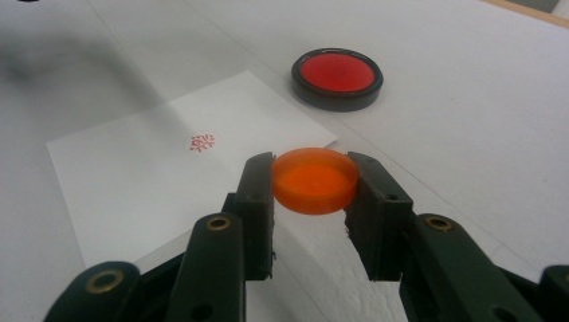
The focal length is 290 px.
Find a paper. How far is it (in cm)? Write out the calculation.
Pixel: (149, 168)
Endpoints: (69, 209), (314, 122)
Apparent size = sqrt((314 - 69)^2 + (209 - 122)^2) = 260 px
Actual size: about 15.0 cm
Distance = focal length * actual size / apparent size = 290 * 15.0 / 260 = 16.7 cm
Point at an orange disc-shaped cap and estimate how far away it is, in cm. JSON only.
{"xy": [314, 172], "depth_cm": 8.5}
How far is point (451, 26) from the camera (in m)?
0.303
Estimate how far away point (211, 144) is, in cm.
18.3
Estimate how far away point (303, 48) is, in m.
0.266
